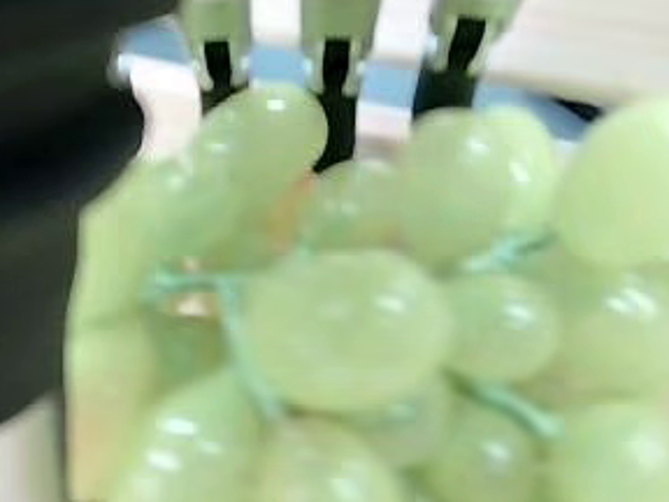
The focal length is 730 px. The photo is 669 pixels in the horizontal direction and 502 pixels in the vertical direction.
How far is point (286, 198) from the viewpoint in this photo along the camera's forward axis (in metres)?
0.140

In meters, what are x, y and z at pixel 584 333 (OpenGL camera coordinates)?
(0.044, -0.015, -0.136)

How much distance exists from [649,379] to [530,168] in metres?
0.043

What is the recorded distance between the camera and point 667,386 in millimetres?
138

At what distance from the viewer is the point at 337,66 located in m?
0.155

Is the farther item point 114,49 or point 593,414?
point 593,414

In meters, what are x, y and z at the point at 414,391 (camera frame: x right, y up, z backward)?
(0.013, -0.023, -0.119)

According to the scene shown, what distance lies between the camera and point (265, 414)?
11.7 cm

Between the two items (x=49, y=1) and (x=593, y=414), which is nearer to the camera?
(x=49, y=1)

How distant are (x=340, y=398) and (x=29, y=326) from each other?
0.187 feet

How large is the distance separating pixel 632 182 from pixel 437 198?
3.0cm

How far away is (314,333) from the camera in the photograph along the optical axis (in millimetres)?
103

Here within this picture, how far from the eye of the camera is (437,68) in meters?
0.151

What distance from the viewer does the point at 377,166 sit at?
14.3 centimetres

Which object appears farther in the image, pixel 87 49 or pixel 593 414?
pixel 593 414

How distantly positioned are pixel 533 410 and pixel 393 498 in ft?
0.132

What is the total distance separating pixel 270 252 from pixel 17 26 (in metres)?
0.097

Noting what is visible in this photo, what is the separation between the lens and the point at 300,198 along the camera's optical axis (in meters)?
0.141

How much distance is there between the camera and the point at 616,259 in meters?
0.134

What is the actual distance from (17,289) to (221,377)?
2.76 inches

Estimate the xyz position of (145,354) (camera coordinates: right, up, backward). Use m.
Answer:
(-0.035, -0.019, -0.130)
